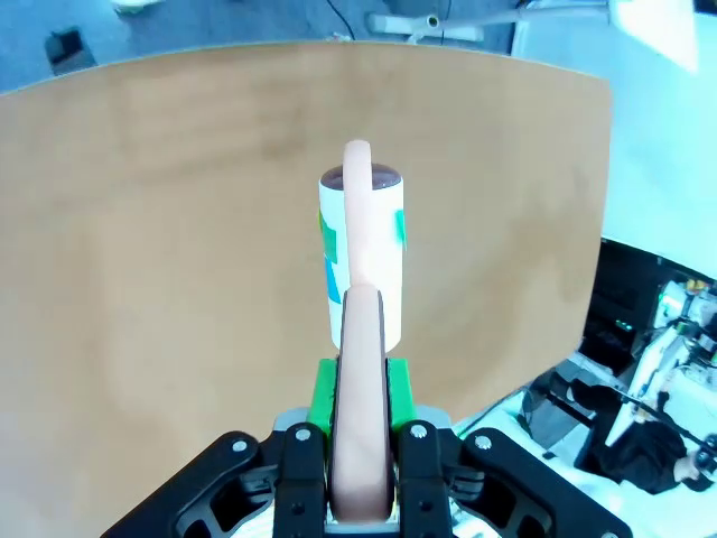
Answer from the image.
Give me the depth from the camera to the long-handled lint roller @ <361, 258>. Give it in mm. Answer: 154
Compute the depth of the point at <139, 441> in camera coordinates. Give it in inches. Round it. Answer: 15
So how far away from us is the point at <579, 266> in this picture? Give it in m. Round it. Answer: 0.71
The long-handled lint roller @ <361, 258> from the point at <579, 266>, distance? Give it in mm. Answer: 706
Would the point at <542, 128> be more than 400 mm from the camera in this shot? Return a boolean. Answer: True
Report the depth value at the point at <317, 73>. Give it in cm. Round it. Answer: 36
